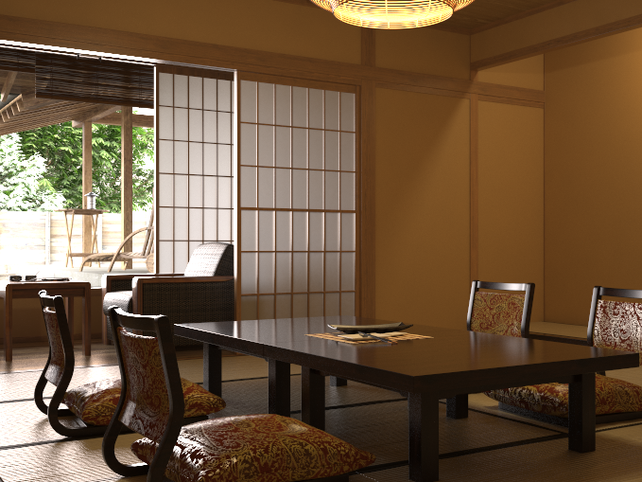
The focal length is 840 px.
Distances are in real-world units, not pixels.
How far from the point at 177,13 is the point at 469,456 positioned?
12.3 feet

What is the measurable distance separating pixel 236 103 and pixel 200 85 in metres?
6.82

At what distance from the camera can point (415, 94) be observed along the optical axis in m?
6.49

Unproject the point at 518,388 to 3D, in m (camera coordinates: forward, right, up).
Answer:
(3.58, 0.86, -0.64)

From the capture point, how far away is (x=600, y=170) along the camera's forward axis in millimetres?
6614

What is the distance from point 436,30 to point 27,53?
3.22 metres

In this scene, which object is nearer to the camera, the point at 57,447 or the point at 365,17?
the point at 57,447

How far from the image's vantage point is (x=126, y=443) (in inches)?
125

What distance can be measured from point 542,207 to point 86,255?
20.0ft

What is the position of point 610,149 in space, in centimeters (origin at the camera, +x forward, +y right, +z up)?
(653, 230, 73)

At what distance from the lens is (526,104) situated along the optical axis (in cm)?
706

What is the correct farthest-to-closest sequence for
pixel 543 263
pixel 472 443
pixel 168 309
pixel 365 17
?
1. pixel 543 263
2. pixel 168 309
3. pixel 365 17
4. pixel 472 443

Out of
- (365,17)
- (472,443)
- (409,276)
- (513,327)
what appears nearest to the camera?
(472,443)

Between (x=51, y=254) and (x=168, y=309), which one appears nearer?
(x=168, y=309)

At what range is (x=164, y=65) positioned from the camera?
7.24 m

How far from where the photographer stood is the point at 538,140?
23.4 ft

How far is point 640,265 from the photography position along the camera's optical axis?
6266 millimetres

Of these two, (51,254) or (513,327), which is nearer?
(513,327)

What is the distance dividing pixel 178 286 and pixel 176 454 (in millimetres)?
3442

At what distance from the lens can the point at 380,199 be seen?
20.7ft

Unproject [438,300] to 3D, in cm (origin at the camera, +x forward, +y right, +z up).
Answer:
(659, 93, -47)

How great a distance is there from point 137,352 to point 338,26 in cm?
420

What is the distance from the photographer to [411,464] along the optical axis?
262 centimetres
